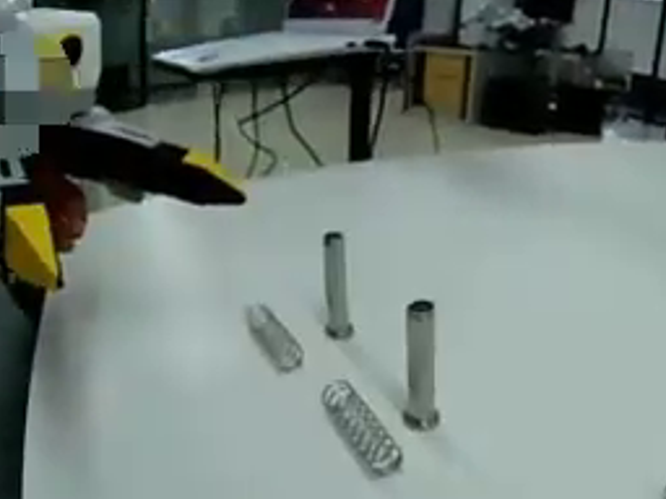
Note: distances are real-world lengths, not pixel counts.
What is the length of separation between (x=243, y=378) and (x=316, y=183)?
0.362m

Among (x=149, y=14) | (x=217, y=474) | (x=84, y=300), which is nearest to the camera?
(x=217, y=474)

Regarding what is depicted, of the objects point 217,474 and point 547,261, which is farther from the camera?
point 547,261

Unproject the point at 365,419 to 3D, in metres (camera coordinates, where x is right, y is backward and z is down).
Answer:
(0.013, -0.235, 0.074)

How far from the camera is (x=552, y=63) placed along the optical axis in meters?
4.385

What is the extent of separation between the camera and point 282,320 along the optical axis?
334 mm

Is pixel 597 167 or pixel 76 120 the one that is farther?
pixel 597 167

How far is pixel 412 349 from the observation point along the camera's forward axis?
221 mm

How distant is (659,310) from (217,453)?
0.935ft

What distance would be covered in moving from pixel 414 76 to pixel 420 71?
0.069m

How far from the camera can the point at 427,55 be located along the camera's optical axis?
4.930m

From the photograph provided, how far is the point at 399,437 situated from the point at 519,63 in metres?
4.873

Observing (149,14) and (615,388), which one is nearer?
(615,388)

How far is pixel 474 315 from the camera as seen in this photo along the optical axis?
0.322m

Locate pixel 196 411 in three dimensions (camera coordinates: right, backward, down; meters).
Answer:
(-0.070, -0.257, 0.075)

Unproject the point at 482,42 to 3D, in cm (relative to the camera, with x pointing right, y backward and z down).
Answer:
(126.7, -480.7, -197.3)

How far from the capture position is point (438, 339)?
300 mm

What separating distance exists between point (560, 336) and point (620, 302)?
0.068 meters

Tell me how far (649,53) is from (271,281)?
5.218m

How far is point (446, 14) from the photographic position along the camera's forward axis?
544.3 centimetres

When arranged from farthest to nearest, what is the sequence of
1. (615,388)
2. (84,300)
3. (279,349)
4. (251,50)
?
(251,50)
(84,300)
(279,349)
(615,388)

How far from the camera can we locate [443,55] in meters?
4.821

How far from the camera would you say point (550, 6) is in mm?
4939
